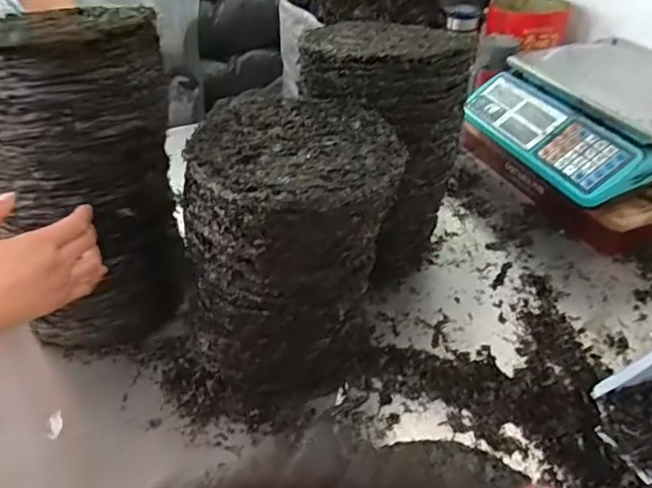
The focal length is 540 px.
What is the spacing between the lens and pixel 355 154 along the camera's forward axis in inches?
19.13

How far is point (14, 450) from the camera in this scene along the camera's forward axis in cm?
53.7

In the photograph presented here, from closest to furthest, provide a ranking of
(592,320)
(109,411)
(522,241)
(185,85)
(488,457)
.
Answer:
(488,457)
(109,411)
(592,320)
(522,241)
(185,85)

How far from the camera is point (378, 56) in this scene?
0.54 m

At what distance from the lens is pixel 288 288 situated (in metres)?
0.51

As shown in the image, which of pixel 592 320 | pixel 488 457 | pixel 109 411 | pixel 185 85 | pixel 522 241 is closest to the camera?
pixel 488 457

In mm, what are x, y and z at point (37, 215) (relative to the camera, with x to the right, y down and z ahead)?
(-293, -29, 545)

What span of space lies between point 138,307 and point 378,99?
0.36m

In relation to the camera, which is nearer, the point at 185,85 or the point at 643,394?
the point at 643,394

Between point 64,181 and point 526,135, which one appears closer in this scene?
point 64,181

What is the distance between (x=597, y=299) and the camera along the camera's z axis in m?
0.67

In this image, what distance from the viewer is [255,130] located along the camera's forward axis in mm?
516

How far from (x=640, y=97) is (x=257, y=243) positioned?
659 mm

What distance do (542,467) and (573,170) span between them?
15.67 inches

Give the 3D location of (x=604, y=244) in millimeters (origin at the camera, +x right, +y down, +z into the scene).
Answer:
(384, 1, 738)

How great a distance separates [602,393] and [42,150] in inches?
23.74

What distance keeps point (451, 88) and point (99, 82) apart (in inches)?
14.13

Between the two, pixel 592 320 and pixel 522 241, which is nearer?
pixel 592 320

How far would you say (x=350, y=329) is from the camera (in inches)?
23.93

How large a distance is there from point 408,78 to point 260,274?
9.97 inches

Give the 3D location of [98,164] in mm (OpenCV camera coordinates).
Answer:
(-230, -80, 541)

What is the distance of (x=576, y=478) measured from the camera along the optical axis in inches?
19.37

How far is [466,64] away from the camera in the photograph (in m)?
0.58
